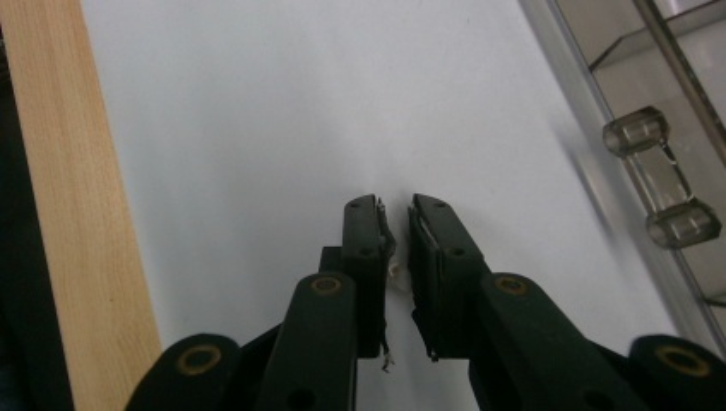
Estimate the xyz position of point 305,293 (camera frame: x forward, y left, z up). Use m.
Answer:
(0.065, 0.010, -0.016)

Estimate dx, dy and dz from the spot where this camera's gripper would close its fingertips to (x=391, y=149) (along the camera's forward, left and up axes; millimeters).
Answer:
(3, 0, 24)

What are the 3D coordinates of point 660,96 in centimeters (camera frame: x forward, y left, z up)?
(10.8, -8.7, 3.2)

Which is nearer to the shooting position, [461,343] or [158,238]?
[461,343]

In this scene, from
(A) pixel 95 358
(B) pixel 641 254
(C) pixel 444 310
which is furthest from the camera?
(A) pixel 95 358

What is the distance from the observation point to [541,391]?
46 mm

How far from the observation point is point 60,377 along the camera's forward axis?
15.8 centimetres

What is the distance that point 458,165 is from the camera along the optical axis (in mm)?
113

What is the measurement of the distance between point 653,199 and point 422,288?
62mm

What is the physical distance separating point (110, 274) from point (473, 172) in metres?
0.141

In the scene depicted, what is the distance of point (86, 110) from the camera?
0.155 m

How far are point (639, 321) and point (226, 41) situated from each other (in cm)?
15.3

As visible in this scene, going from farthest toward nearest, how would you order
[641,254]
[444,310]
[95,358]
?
1. [95,358]
2. [641,254]
3. [444,310]

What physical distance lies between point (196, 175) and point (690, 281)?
14.9cm

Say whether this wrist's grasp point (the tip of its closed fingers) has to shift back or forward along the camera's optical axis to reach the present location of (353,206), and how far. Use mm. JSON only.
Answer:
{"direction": "back", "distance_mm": 21}

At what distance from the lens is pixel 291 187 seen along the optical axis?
118 millimetres

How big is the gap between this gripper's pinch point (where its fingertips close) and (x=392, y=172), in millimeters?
17

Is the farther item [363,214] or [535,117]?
[535,117]

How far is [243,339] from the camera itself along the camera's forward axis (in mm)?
114

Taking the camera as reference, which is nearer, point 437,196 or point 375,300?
point 375,300

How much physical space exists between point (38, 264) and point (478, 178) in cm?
20.0

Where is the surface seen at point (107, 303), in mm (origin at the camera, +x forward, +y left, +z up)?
(144, 100, -39)

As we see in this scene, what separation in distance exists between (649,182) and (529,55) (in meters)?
0.050

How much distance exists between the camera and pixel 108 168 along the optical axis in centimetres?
15.0

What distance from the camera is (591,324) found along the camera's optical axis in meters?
0.103

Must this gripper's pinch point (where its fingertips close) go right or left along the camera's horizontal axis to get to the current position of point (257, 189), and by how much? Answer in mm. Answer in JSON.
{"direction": "left", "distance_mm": 42}

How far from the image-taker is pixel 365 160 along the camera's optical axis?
11.6 cm
